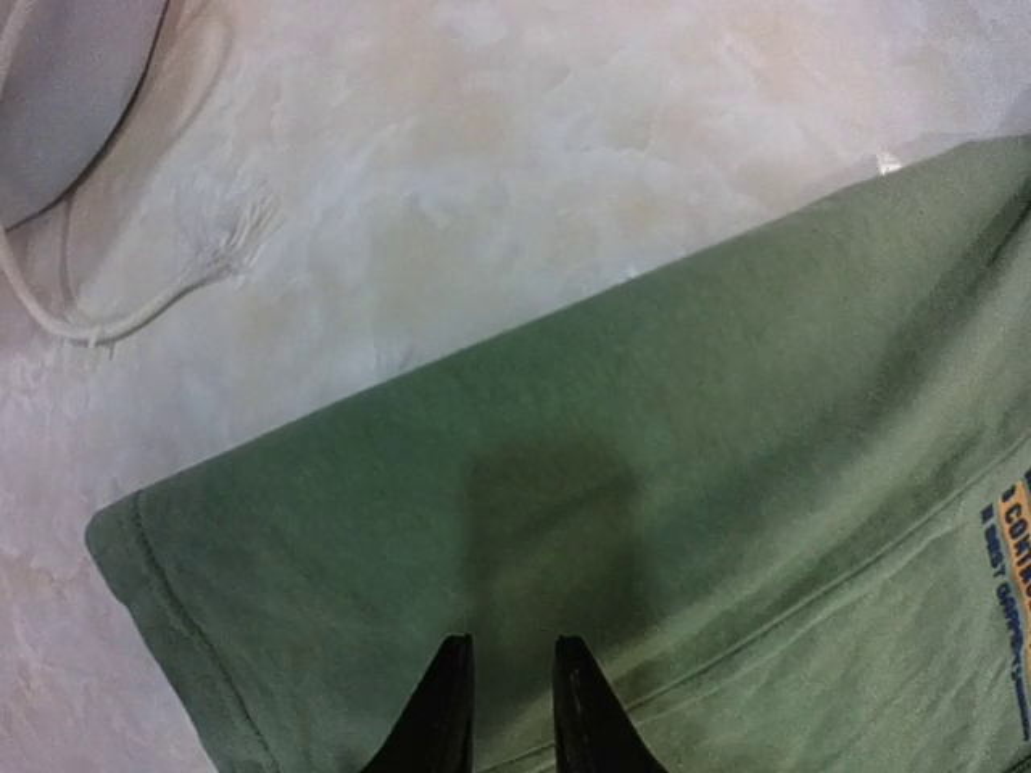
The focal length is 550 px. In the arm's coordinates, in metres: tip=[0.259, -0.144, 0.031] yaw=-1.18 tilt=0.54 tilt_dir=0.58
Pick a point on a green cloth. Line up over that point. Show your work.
Green cloth: pixel (738, 471)
Going straight down, the gripper lands at: (525, 619)
Offset right in the image ≈ 0.048 m
Offset up in the image ≈ 0.034 m
Image right, in the arm's axes = (cos(yaw), sin(yaw)) = (cos(-1.18), sin(-1.18)) = (0.381, -0.925)
Image up, in the arm's axes = (-sin(yaw), cos(yaw)) = (0.925, 0.381)
Move = offset right × image right + offset up × image up = 0.048 × (0.381, -0.925) + 0.034 × (0.925, 0.381) = (0.050, -0.031) m
Target = tip + move = (0.259, -0.144) + (0.050, -0.031) = (0.309, -0.175) m
Distance to move = √(0.050² + (-0.031)²) = 0.059 m
Lined up before moving (within 0.02 m)? 0.059 ≥ 0.02, so no
